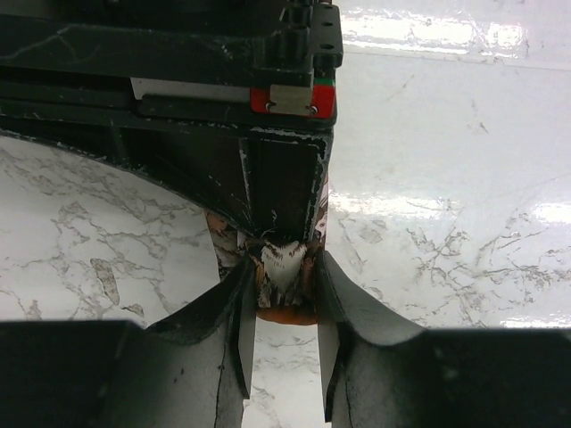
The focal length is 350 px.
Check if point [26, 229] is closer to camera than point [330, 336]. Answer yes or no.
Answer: No
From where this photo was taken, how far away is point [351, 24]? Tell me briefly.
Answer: About 5.6 inches.
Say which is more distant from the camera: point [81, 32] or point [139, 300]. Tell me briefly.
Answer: Point [139, 300], I'd say.
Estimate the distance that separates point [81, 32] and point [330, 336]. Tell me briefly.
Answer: Roughly 3.5 inches.
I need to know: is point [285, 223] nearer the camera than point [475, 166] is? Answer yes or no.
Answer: Yes
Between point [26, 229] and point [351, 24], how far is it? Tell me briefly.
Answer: Around 6.9 inches.
